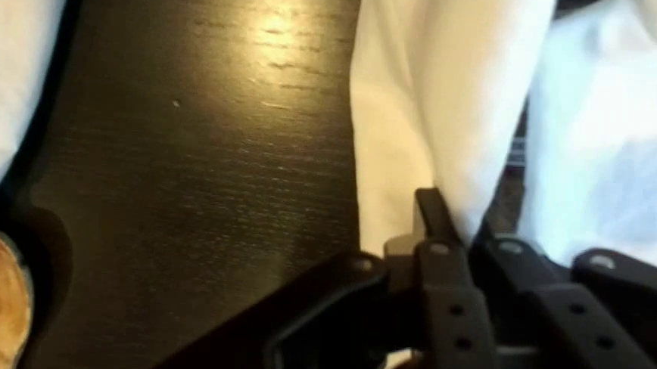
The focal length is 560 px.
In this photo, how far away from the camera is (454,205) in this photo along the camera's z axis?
14.9cm

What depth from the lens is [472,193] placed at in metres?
0.142

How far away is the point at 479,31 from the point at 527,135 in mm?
65

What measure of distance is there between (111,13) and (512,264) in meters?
0.204

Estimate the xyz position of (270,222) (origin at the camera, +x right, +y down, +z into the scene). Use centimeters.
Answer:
(-2.6, 1.7, 25.6)

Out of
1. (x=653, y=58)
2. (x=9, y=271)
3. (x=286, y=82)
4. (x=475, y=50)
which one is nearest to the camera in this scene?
(x=475, y=50)

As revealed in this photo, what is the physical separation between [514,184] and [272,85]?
105 millimetres

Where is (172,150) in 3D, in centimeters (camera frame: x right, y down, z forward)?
(-7.2, -1.6, 25.9)

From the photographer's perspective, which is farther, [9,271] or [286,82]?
[9,271]

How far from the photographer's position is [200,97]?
9.59 inches

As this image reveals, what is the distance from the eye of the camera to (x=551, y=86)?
17.7 cm

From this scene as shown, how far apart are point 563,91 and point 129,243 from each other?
0.218 m

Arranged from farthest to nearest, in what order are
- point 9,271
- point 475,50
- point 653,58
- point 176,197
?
point 9,271, point 176,197, point 653,58, point 475,50

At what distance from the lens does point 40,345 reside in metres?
0.341

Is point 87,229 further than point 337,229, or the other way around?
point 87,229

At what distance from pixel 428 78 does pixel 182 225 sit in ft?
0.549

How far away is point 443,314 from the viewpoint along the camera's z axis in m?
0.097

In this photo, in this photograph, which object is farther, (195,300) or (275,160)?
(195,300)

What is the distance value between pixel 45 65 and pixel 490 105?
0.211 m

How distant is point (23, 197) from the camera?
30.2 cm

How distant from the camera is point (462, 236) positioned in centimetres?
13.8

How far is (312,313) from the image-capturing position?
0.104 meters

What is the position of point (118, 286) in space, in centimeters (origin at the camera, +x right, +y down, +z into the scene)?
(-11.1, 5.4, 30.3)
